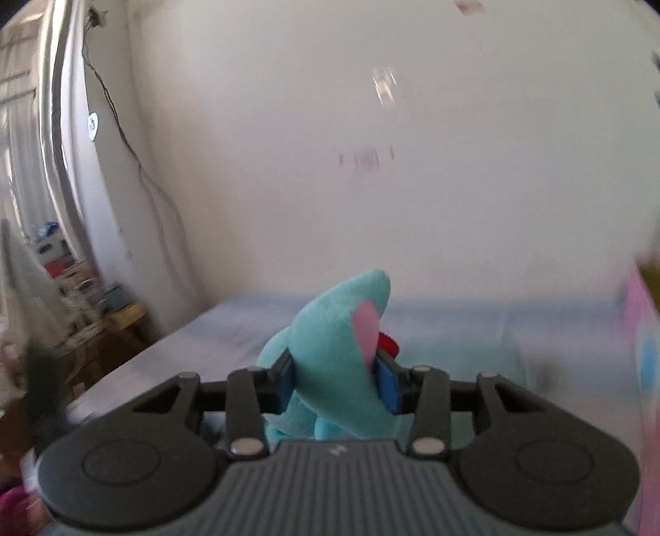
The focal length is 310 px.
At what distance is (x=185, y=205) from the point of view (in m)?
0.671

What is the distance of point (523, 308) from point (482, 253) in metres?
0.097

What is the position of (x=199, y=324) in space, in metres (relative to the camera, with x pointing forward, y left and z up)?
(0.524, 0.256, -0.070)

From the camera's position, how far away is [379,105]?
0.356m

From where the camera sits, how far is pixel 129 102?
0.548 meters

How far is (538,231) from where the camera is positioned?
321mm

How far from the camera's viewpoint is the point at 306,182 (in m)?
0.472

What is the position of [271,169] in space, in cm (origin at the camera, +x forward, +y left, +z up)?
(49.6, 11.7, 20.3)

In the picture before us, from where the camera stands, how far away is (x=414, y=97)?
0.328m

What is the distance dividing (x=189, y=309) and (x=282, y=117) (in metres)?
0.560

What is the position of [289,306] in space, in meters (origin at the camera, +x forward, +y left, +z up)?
(0.500, 0.080, -0.032)

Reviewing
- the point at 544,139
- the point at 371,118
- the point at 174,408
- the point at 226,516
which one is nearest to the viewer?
the point at 226,516

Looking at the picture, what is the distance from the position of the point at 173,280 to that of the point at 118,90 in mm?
551

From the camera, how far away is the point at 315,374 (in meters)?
0.117

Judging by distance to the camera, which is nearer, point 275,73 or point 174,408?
point 174,408

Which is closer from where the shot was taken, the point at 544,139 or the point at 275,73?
the point at 544,139

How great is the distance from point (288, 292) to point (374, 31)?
463mm

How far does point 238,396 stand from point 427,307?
335 millimetres

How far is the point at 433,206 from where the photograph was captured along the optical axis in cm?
38.5

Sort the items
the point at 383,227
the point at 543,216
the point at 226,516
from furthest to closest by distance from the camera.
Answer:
the point at 383,227
the point at 543,216
the point at 226,516

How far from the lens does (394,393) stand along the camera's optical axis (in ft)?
0.329

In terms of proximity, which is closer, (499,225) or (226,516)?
(226,516)

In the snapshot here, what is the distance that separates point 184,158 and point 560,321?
0.759 m
